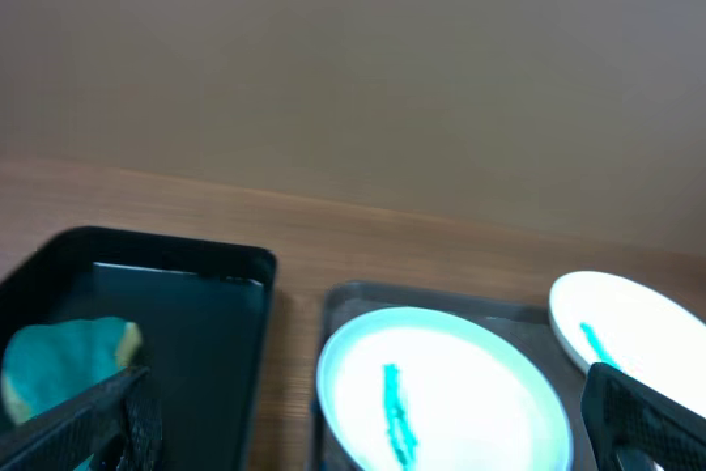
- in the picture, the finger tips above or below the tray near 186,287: below
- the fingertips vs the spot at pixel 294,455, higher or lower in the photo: higher
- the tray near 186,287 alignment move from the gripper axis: left: 0.168 m, then down: 0.137 m
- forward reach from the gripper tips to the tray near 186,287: 0.252 m
